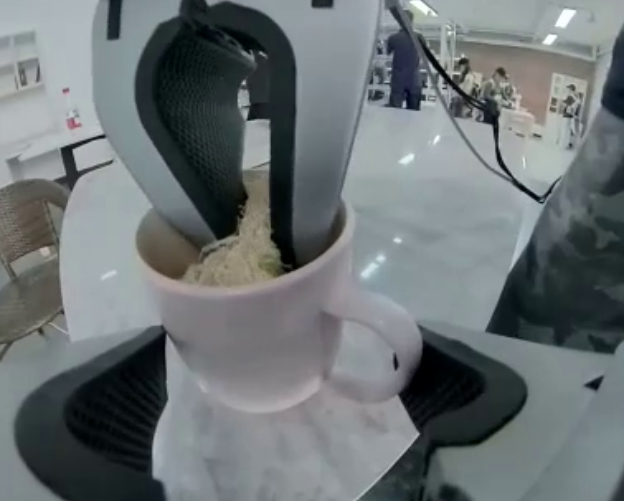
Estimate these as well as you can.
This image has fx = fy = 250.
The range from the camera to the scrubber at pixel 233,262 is 0.076m.
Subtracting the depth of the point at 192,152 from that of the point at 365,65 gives -0.023m.
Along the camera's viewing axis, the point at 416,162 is 0.400m out.
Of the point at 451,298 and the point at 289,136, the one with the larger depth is the point at 451,298.
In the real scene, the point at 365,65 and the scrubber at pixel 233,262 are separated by 0.074m, point to point.
